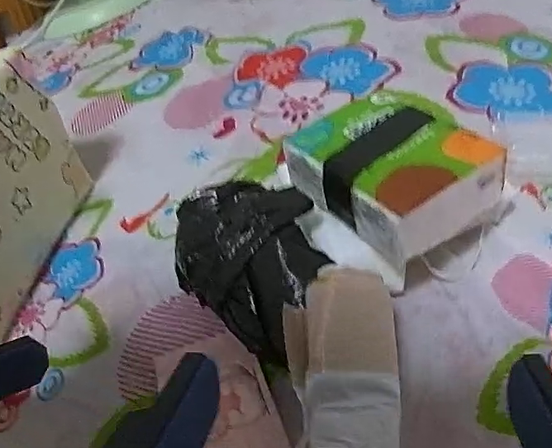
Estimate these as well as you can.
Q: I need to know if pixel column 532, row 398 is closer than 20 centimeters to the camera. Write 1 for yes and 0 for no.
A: 1
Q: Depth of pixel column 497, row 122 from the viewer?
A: 25.6 centimeters
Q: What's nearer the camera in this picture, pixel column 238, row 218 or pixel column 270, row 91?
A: pixel column 238, row 218
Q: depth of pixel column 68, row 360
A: 20.6 centimeters
